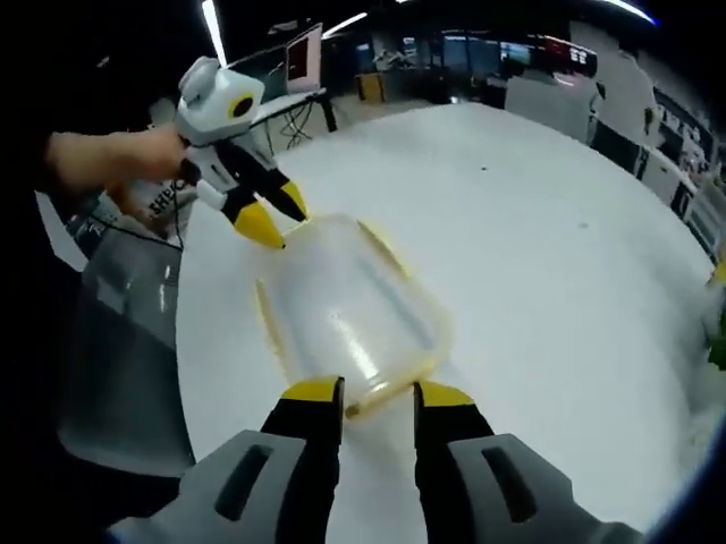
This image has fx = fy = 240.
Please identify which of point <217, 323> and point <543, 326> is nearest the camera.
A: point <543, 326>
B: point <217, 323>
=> A
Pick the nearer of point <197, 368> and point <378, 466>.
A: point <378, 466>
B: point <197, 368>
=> A
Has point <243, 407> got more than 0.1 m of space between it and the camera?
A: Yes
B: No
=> A
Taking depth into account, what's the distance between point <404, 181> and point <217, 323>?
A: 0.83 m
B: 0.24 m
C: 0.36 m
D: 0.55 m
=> C
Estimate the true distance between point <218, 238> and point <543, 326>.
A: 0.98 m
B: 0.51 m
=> B
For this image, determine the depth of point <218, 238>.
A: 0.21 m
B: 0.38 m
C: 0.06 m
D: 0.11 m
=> B
